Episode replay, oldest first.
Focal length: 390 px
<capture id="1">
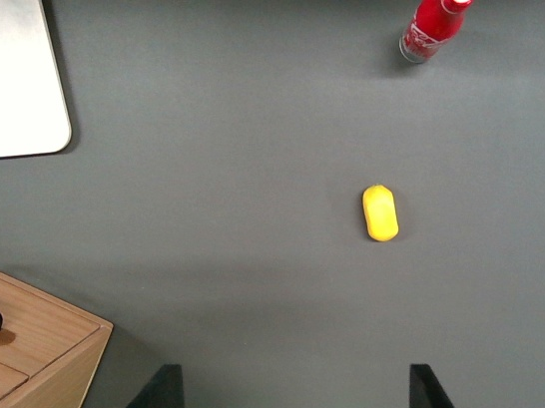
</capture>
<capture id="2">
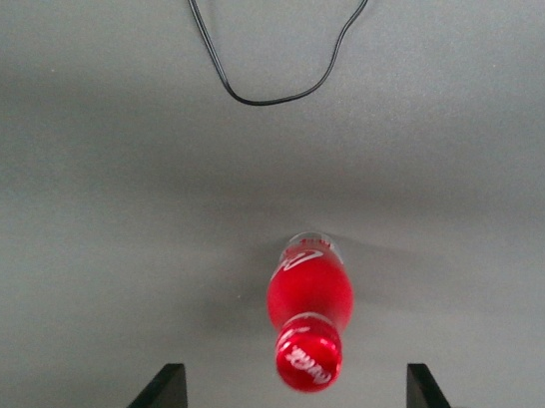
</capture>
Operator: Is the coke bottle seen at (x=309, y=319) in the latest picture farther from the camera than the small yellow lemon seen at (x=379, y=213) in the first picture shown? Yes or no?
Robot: No.
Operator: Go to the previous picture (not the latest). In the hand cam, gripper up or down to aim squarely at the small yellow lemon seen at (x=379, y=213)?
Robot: up
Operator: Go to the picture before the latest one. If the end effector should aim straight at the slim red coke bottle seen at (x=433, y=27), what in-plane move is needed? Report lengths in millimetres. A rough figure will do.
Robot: right by 133; up by 244
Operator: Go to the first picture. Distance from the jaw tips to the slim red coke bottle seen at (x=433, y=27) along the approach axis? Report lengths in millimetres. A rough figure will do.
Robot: 283
